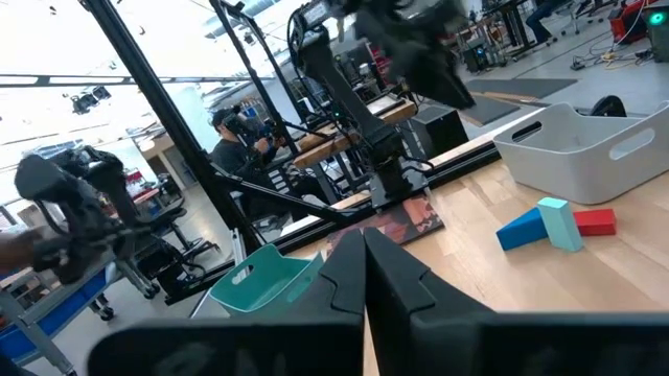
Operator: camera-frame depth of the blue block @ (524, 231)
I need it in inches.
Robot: 16.4
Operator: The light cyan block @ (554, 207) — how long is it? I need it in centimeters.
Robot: 6.6
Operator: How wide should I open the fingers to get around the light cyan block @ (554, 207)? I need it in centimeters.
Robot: 3.1
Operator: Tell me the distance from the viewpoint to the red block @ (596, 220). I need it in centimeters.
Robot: 37.8
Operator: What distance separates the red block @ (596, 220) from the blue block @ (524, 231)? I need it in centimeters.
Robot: 7.4
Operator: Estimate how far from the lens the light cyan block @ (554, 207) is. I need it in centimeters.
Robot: 36.2
